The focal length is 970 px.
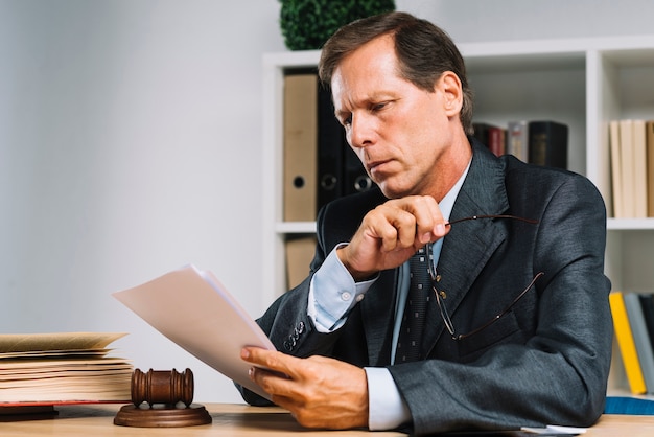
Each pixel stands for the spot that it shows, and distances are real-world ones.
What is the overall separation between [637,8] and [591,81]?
1.47 ft

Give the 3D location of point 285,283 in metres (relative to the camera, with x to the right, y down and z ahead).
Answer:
(-0.12, 0.18, 2.71)

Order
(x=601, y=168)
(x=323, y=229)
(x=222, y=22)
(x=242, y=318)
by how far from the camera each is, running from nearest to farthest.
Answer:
(x=242, y=318), (x=323, y=229), (x=601, y=168), (x=222, y=22)

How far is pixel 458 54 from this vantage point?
6.09 feet

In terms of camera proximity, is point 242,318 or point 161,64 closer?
point 242,318

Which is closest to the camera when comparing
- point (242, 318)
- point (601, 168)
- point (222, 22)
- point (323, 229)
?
point (242, 318)

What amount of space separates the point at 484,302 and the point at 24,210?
7.39 feet

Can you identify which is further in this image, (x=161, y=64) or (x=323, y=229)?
(x=161, y=64)

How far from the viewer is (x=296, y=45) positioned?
2.75 metres

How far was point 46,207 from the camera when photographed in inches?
132

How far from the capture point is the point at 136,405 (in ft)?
4.23

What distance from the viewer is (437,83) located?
178cm

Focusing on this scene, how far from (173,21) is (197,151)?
454 millimetres

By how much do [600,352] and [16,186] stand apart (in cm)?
255

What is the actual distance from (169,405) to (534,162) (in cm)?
156

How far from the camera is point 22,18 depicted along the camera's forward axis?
3396mm

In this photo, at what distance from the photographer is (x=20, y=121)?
11.1ft

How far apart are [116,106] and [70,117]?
18 centimetres

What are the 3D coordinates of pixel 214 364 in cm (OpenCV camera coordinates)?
(-16, 20, 135)

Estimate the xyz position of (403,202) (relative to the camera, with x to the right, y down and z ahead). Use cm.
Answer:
(11, -2, 138)

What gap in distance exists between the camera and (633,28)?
2.79 metres

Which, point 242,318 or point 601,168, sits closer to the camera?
point 242,318

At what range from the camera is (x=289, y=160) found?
2.70m
